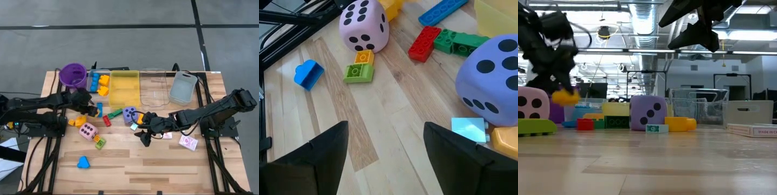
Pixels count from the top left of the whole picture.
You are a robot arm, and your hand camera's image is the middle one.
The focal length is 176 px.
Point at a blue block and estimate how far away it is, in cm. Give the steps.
Pixel: (308, 73)
Endpoints: (299, 84), (315, 61)
Size in pixels = sqrt((315 - 299)**2 + (84 - 61)**2) = 28 px
True size ~ 6.4 cm
Depth = focal length * true size / size in pixels = 176 * 6.4 / 28 = 40.2 cm
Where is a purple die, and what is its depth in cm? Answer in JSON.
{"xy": [505, 81], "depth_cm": 17.5}
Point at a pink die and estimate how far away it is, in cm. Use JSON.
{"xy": [363, 24], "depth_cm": 30.8}
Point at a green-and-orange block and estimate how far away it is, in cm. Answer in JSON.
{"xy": [359, 68], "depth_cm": 35.0}
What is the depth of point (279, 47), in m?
0.52
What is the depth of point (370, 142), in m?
0.29
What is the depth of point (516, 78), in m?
0.17
